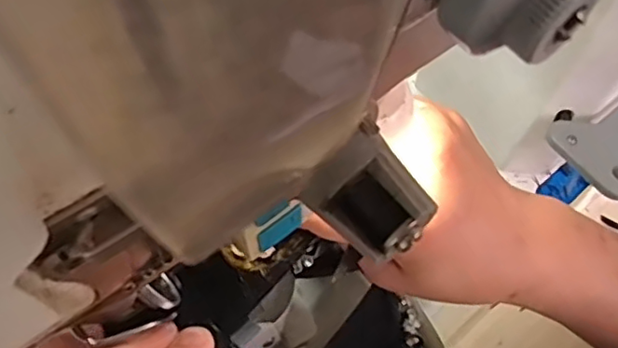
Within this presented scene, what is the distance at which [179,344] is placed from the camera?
0.22 metres

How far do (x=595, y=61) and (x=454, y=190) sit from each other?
0.19 metres

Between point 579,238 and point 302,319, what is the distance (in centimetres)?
21.4

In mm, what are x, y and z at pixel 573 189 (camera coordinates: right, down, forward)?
(208, 12, 450)

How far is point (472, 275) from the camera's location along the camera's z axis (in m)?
0.24

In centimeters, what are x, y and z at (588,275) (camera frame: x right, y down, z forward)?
(12.6, 4.6, 25.6)

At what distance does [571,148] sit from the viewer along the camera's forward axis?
0.37m

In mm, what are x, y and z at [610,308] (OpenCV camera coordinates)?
(140, 63, 261)

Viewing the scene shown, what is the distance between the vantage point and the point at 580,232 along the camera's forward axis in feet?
0.85

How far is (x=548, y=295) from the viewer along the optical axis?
25.5 centimetres

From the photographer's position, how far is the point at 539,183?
462 millimetres

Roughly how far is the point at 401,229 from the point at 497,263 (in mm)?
133

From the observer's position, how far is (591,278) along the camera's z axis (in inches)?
10.08

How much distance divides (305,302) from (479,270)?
0.20 metres

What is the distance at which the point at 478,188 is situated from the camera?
242 mm

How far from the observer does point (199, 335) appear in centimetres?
23.0

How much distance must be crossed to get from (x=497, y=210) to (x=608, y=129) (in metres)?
0.18
